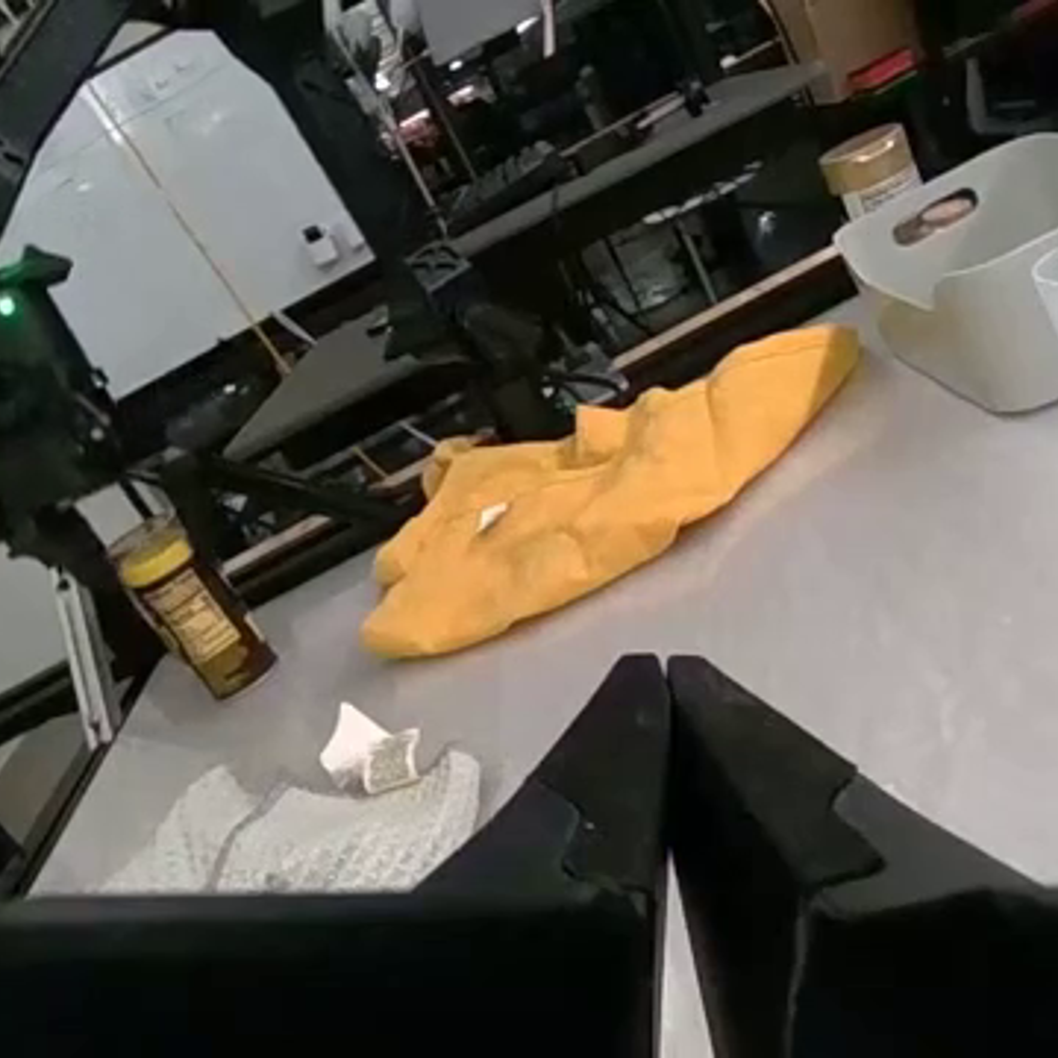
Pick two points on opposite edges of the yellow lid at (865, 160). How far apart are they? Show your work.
Actual size ≈ 5.9 cm
Endpoints: (826, 178), (906, 142)
Size in pixels = √((906 - 826)² + (178 - 142)²) = 88 px
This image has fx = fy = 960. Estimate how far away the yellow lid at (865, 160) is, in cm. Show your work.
Depth = focal length × actual size / size in pixels = 960 × 5.9 / 88 = 64.4 cm
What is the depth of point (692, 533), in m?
0.533
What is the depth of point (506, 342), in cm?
71.8
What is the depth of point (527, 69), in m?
1.863
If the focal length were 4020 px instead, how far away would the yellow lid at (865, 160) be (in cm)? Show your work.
Depth = focal length × actual size / size in pixels = 4020 × 5.9 / 88 = 269.5 cm
